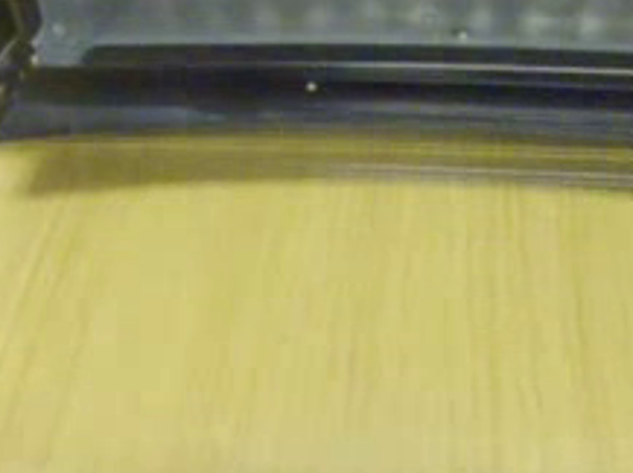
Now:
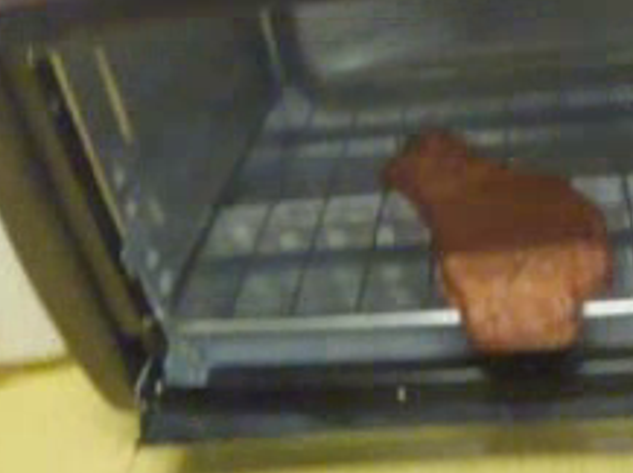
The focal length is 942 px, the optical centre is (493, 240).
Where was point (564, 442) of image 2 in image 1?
[503, 163]
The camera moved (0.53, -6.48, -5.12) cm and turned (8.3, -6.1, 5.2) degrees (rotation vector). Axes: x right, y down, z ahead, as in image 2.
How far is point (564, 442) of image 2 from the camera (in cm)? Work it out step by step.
Same point in image 1: (503, 163)
Lens distortion: too large to triangulate
Depth by eye ≈ 32.4 cm
